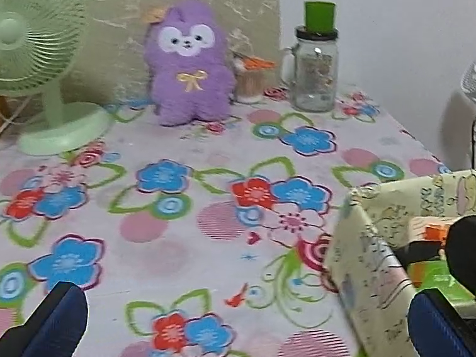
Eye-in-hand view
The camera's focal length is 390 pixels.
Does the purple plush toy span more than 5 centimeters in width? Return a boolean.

true

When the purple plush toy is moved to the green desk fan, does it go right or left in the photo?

left

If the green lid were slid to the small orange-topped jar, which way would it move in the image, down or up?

down

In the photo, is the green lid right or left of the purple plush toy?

right

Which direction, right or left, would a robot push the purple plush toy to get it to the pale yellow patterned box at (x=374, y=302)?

right

